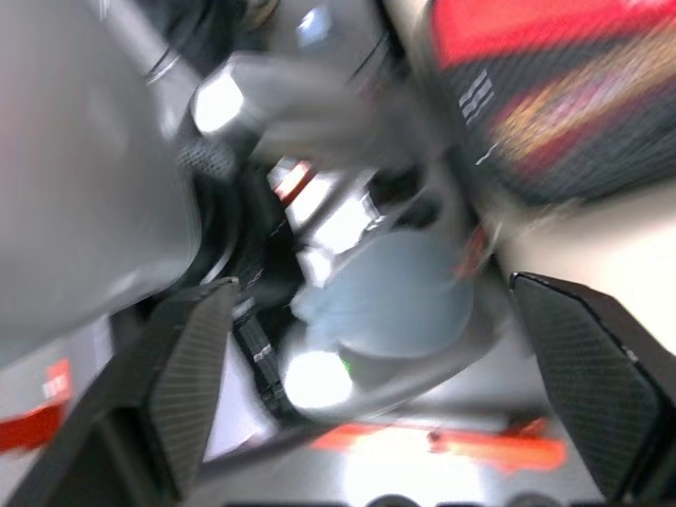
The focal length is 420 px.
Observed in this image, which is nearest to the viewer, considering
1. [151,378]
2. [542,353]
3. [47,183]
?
[151,378]

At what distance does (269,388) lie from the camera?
341 millimetres

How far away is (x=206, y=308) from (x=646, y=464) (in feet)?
0.262

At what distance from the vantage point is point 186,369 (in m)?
0.072

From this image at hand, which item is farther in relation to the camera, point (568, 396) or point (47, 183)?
point (47, 183)

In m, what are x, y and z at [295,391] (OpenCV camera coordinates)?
(-0.030, 0.110, 0.330)

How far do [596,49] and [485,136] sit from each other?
5.4cm

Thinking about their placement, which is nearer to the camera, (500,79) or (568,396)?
(568,396)

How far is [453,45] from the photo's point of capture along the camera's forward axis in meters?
0.199

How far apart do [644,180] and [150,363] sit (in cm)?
18.9

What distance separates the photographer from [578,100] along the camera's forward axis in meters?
0.173

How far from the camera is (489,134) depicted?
0.189 metres

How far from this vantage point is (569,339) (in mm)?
82

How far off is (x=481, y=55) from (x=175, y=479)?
0.667ft

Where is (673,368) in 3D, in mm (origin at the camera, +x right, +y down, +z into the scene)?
(52, 18, 63)

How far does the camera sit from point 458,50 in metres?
0.198

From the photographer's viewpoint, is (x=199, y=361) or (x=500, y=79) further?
(x=500, y=79)

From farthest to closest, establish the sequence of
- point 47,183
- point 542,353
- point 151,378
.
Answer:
point 47,183, point 542,353, point 151,378

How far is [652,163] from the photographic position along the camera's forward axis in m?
0.162

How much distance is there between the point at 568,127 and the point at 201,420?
17.9cm

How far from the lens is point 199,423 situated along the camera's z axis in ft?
0.251

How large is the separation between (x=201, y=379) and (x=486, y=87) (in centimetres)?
17.9

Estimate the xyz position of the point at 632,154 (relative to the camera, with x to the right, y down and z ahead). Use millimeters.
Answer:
(120, -39, 165)
